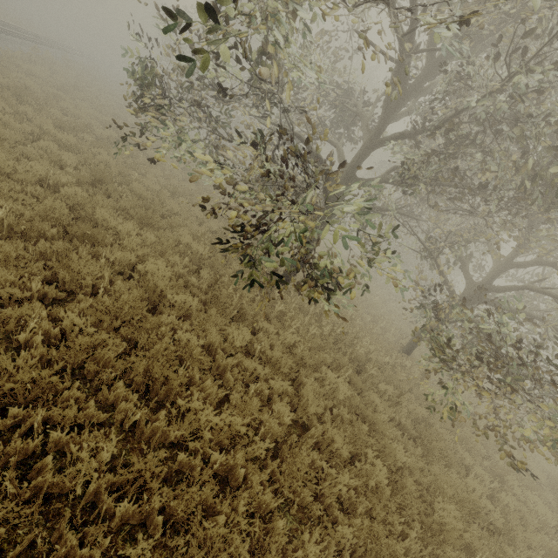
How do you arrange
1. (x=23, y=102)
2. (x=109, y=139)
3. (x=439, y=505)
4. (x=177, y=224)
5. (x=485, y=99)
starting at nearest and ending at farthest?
1. (x=439, y=505)
2. (x=485, y=99)
3. (x=177, y=224)
4. (x=23, y=102)
5. (x=109, y=139)

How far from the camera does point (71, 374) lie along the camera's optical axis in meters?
3.75

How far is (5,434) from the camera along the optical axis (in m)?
2.89

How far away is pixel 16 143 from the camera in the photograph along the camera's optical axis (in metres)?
7.63

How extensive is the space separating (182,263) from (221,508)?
555 centimetres

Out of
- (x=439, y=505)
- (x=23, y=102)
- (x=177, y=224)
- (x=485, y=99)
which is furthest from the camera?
(x=23, y=102)

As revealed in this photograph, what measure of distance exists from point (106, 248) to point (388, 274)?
5.67 metres

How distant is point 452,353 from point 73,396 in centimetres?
762

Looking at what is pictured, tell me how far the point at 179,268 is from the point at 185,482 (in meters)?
4.78

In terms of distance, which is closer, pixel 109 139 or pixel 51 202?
pixel 51 202

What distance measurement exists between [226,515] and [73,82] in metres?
27.0

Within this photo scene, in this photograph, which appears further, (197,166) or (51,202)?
(197,166)

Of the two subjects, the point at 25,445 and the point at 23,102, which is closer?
the point at 25,445

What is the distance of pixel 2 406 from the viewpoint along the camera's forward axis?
3059 millimetres

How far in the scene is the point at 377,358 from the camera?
9.41 metres

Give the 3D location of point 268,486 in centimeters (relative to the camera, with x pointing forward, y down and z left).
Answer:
(401, 299, 16)

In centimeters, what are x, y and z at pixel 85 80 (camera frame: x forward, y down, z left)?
(2253, -1602, 1567)

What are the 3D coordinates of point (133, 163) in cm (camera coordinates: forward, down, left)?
(1155, -478, 601)

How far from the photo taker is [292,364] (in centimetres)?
596

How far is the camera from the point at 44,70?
16.5 metres

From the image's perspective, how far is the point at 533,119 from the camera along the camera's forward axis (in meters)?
4.70
